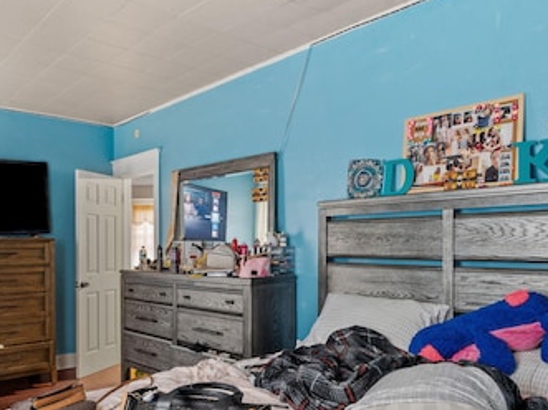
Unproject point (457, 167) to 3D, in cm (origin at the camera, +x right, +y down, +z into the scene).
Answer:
(88, -17, 263)

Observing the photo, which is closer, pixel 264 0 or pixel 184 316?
pixel 264 0

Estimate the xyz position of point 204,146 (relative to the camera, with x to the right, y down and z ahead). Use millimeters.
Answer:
(-581, -468, 4100)

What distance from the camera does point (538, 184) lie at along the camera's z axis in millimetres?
2277

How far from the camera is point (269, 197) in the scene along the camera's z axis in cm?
351

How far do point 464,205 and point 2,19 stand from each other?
8.62 feet

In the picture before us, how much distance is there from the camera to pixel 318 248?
308 cm

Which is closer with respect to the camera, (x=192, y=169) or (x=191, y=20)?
(x=191, y=20)

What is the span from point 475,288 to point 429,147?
0.76 metres

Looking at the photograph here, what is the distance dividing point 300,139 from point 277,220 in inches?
22.0

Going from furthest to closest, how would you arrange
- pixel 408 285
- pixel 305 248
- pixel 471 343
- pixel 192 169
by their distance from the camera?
pixel 192 169 → pixel 305 248 → pixel 408 285 → pixel 471 343

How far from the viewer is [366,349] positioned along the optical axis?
83.4 inches

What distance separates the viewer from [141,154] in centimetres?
474

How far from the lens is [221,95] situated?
3992 mm

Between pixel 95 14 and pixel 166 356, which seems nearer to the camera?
pixel 95 14

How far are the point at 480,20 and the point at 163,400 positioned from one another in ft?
7.81

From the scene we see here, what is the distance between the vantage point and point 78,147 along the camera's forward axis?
495cm

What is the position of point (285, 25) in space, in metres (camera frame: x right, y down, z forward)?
(0.05, -1.03, 3.07)

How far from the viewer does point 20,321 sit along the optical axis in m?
3.96

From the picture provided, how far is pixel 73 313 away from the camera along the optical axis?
4.80m

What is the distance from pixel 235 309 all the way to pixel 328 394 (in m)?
1.32

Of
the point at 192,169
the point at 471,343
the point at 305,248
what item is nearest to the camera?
the point at 471,343

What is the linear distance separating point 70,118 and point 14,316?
205 centimetres
